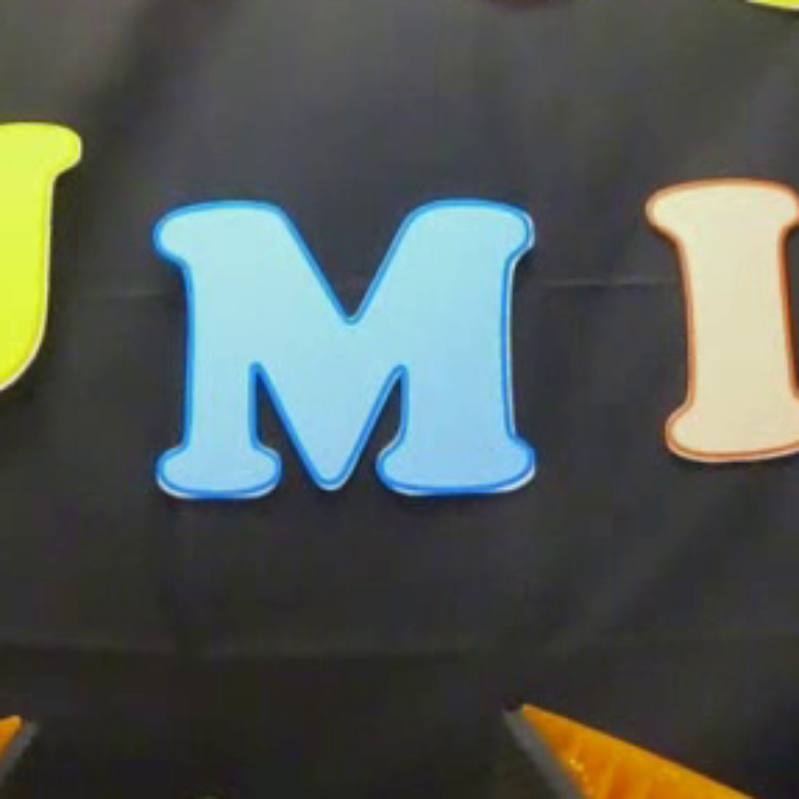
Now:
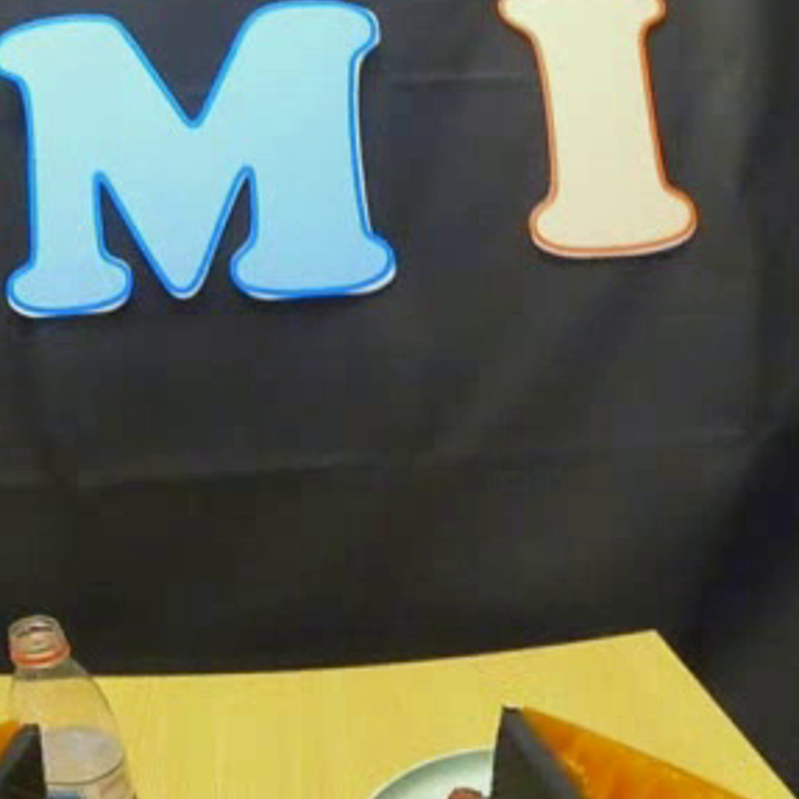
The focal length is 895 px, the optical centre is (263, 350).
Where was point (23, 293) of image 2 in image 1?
[173, 474]
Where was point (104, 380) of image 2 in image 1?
[244, 559]
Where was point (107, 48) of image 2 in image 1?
[270, 238]
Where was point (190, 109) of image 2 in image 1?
[349, 306]
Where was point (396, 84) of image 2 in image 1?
[547, 289]
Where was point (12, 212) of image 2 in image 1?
[168, 394]
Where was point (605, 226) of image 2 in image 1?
[736, 433]
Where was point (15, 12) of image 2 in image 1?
[179, 190]
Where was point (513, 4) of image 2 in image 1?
[660, 207]
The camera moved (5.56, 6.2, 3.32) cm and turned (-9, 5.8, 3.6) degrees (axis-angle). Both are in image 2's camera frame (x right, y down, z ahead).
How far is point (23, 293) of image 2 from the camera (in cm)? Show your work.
Match in image 1: (173, 474)
Lens distortion: too large to triangulate
Depth: about 77.9 cm
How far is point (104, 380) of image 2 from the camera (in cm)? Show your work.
Match in image 1: (244, 559)
Lens distortion: too large to triangulate
Depth: about 79.0 cm
